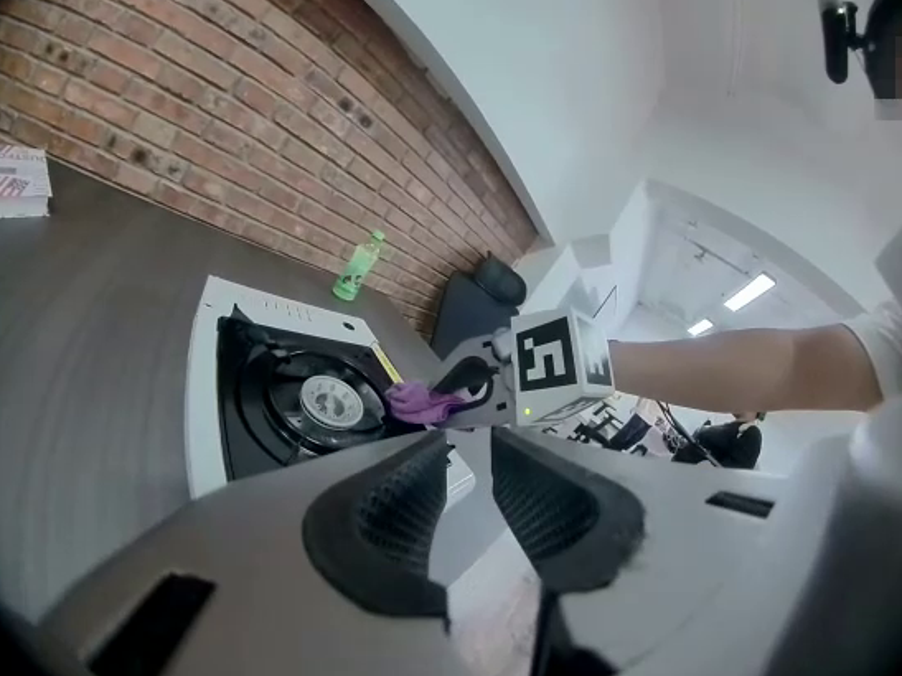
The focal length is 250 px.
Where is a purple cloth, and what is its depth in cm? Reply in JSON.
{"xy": [414, 404], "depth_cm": 25.2}
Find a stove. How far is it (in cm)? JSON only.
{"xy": [286, 383], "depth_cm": 20.3}
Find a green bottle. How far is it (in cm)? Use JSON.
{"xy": [348, 284], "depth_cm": 64.1}
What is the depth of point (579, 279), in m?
1.73
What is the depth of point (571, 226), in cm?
128.4
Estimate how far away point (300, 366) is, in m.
0.23
